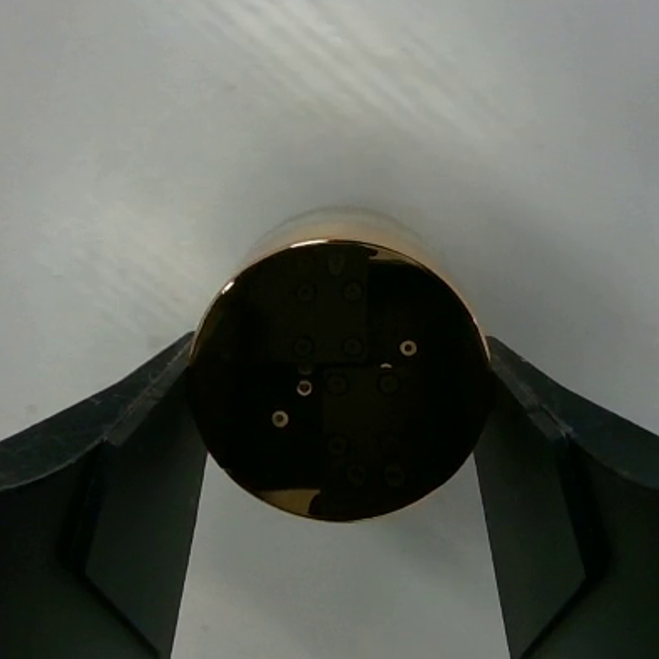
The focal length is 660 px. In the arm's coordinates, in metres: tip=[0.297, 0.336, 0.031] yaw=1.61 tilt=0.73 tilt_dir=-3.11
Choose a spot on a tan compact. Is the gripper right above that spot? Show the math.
Tan compact: at (340, 388)
Going straight down, the gripper lands at: (338, 347)
Gap right in the image ≈ 0.001 m
Gap up in the image ≈ 0.001 m
Image right, in the arm's axes = (cos(yaw), sin(yaw)) = (cos(1.61), sin(1.61)) = (-0.039, 0.999)
Image up, in the arm's axes = (-sin(yaw), cos(yaw)) = (-0.999, -0.039)
Move = gap right × image right + gap up × image up = 0.001 × (-0.039, 0.999) + 0.001 × (-0.999, -0.039) = (-0.001, 0.001) m
New position = tip + move = (0.297, 0.336) + (-0.001, 0.001) = (0.296, 0.337) m
Length of the move = √((-0.001)² + 0.001²) = 0.001 m
Lined up (within 0.02 m)? 0.001 < 0.02, so yes
